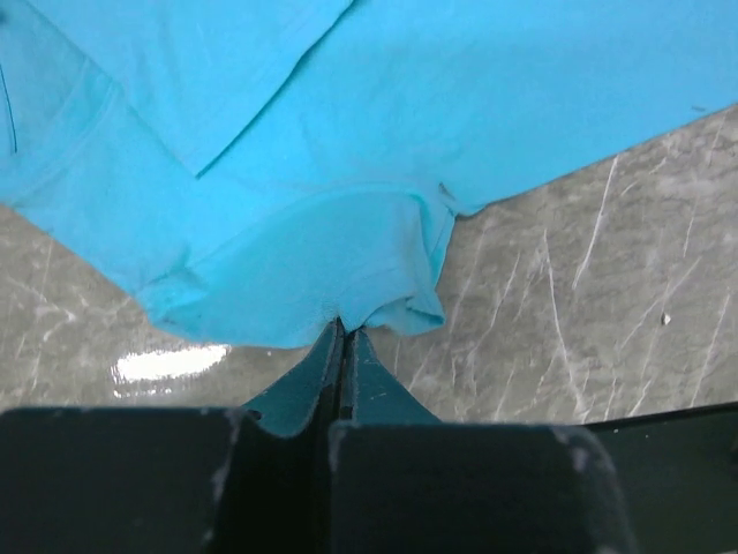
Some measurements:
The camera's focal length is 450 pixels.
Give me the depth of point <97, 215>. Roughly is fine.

27 cm

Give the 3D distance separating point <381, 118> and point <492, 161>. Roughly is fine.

8 cm

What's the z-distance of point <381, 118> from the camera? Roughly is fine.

30 cm

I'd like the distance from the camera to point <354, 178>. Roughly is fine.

30 cm

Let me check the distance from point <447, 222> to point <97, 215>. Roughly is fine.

22 cm

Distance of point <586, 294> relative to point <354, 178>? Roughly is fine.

19 cm

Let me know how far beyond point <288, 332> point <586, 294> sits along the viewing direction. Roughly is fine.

6 cm

